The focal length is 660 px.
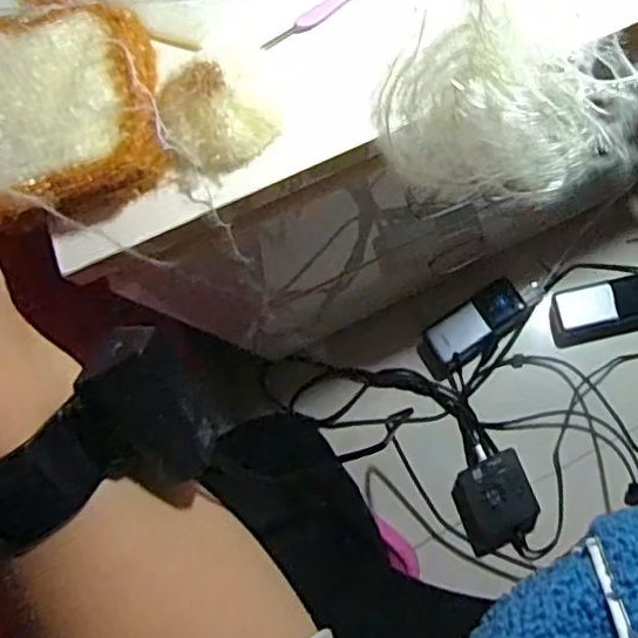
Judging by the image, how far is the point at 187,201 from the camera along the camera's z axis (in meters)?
0.448

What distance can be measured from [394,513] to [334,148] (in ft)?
1.723

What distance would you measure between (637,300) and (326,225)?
42.1cm

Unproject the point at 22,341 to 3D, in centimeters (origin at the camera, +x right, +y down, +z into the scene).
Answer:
(-11.5, 0.3, 31.4)

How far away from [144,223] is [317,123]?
0.127 m

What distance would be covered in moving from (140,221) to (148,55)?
0.114m

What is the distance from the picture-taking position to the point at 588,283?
0.798 metres

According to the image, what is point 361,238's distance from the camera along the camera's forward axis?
91.3 centimetres

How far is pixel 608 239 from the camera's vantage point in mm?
838

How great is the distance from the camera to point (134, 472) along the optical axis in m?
0.332

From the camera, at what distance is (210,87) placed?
0.406 m

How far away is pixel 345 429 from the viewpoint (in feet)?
2.844

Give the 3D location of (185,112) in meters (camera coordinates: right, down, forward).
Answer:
(-0.078, -0.131, 0.417)

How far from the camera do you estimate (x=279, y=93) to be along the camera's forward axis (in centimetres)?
44.7

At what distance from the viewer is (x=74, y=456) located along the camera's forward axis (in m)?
0.317

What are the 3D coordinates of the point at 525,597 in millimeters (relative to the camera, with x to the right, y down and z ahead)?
(92, 116, 297)

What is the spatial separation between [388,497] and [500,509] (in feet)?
0.460

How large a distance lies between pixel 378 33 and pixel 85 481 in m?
0.318
